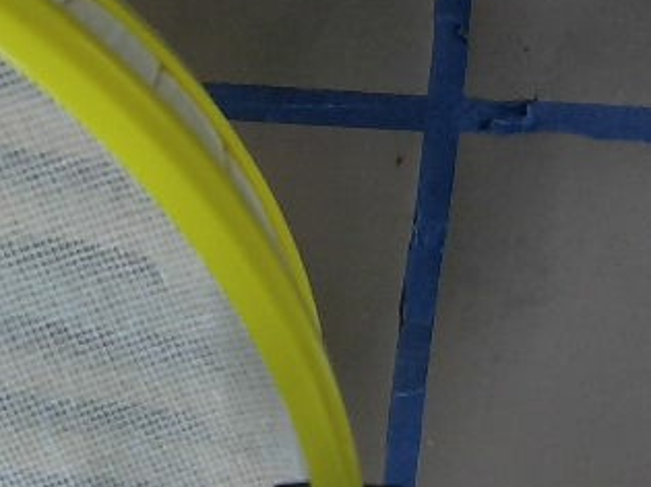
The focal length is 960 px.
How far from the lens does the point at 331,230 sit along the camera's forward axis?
0.27m

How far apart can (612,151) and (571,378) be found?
69mm

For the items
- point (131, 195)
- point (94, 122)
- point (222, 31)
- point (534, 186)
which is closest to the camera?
point (94, 122)

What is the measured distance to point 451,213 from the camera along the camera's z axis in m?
0.28

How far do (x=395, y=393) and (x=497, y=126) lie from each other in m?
0.08

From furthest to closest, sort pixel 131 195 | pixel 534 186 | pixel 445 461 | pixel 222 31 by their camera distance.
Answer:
1. pixel 445 461
2. pixel 534 186
3. pixel 222 31
4. pixel 131 195

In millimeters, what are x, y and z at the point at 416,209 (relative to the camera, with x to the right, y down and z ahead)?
(25, -10, 273)

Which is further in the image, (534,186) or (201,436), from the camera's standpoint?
(534,186)

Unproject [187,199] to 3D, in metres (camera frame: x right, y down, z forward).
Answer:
(-0.018, -0.006, 0.121)

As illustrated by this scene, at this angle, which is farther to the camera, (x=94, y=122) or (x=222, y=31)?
(x=222, y=31)

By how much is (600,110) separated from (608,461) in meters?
0.11

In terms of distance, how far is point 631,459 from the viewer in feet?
1.00

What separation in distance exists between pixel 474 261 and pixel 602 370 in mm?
54

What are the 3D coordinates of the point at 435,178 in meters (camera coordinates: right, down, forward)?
(0.031, -0.018, 0.271)

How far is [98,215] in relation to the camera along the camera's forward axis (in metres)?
0.15

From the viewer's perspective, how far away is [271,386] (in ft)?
0.51

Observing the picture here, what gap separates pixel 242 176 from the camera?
0.463 feet

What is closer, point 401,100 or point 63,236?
point 63,236

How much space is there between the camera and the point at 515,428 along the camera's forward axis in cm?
29.7

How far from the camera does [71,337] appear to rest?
16.0 centimetres

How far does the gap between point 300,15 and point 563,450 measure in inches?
6.07

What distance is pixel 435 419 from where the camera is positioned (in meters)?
0.29

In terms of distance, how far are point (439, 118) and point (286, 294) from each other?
0.15 meters
